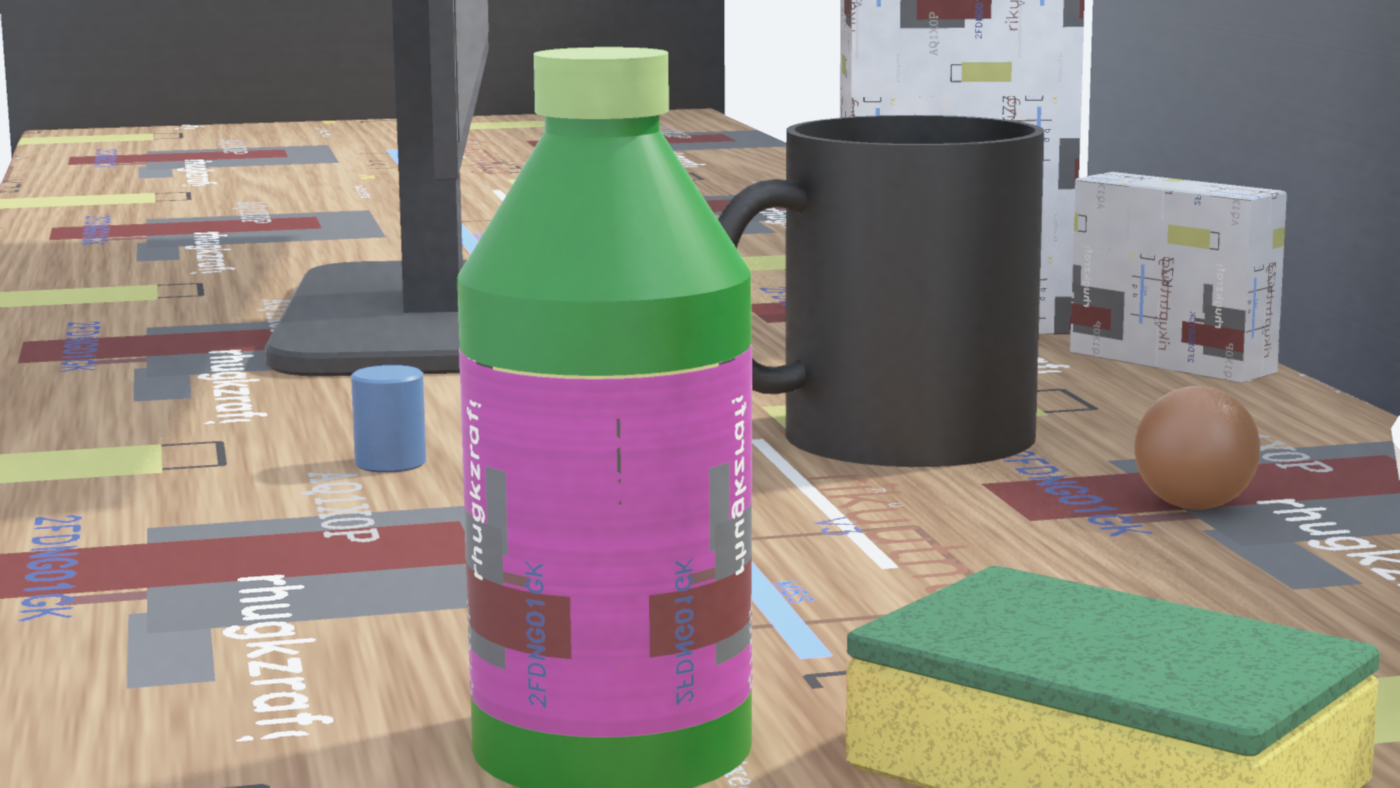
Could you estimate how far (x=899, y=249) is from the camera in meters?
0.780

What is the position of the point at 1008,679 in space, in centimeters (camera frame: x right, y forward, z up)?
(6.7, 50.2, -6.2)

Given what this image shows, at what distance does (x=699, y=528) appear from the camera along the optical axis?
51.3 cm

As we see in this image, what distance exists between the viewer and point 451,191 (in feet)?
3.309

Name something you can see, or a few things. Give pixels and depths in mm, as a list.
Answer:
- sponge (1102, 693): 490 mm
- mug (907, 287): 783 mm

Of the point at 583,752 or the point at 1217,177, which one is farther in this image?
the point at 1217,177

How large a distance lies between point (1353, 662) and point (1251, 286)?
1.384ft

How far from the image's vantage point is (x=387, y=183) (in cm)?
149.0

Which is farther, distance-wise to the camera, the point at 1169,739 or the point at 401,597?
the point at 401,597

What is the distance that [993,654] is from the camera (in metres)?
0.514

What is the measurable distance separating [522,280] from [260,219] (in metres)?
0.879

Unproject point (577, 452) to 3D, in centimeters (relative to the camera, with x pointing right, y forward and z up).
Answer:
(-2.7, 50.1, -1.3)

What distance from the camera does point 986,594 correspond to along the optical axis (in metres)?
0.555

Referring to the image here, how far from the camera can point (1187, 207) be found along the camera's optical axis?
36.26 inches

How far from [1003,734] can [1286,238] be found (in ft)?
4.036

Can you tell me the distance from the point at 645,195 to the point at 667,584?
86 mm

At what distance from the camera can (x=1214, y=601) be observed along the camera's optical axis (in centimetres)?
65.3

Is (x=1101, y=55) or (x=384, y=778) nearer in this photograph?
(x=384, y=778)
